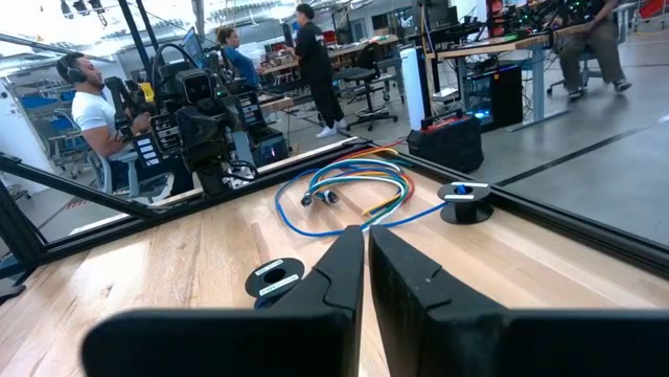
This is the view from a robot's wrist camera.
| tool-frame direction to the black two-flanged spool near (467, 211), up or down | down |
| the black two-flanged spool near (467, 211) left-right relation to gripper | right |
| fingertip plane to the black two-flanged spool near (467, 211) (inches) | 12.0 |
